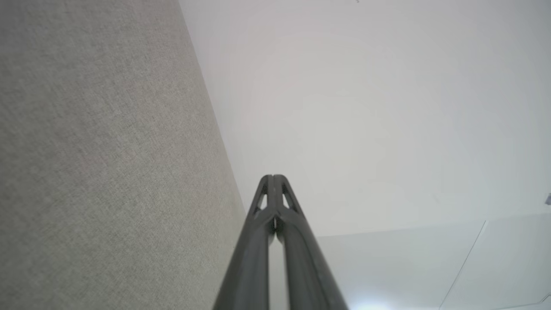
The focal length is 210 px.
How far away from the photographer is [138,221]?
188mm

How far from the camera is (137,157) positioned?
195mm

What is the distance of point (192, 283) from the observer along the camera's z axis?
25.4cm

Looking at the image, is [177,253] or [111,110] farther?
[177,253]

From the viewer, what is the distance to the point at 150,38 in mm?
241

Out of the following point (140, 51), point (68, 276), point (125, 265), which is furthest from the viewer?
point (140, 51)

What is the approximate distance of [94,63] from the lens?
0.16 m

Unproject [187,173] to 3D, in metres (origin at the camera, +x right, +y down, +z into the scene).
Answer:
(-0.112, 0.033, 0.273)

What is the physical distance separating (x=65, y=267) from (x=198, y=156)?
19.5 cm

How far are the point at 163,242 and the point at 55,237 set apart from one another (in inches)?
3.95

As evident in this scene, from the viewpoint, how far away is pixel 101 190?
158 mm

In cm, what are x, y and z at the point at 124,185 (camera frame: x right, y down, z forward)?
(-12.8, 3.2, 17.8)

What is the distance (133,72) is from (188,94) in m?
0.11

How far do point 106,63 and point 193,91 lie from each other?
0.16 meters

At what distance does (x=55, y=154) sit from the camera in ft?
0.43

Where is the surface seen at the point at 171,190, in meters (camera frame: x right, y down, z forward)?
(-0.115, 0.048, 0.235)

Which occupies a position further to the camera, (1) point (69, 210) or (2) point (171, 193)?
(2) point (171, 193)

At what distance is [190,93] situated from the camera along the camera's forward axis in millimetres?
323

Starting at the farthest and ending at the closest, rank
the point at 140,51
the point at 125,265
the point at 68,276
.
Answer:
the point at 140,51, the point at 125,265, the point at 68,276

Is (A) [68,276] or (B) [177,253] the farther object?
(B) [177,253]

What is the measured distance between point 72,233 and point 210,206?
197mm

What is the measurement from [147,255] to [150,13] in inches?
10.56

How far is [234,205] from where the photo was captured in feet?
1.48
